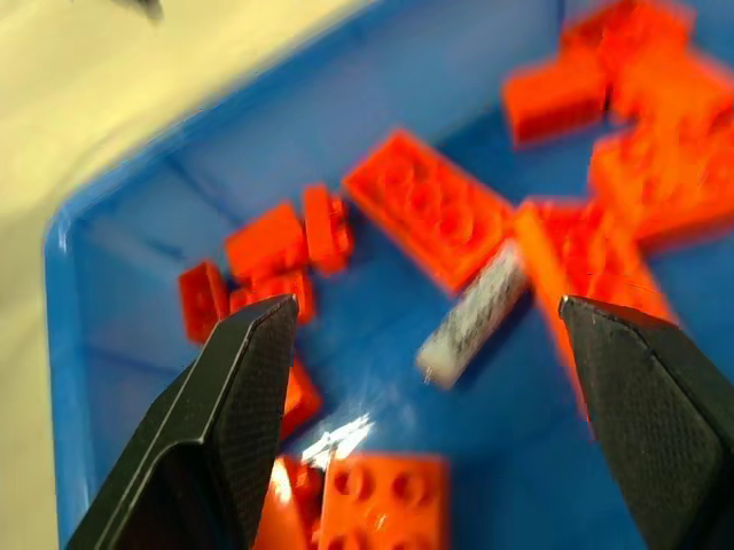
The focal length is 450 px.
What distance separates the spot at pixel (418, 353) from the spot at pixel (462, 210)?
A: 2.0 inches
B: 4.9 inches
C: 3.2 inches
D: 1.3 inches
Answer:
A
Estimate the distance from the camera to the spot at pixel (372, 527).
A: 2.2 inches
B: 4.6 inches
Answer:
B
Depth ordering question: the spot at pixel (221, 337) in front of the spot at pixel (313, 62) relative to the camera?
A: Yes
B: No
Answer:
A
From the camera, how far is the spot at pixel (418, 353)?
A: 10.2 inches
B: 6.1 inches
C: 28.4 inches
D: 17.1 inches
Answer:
B
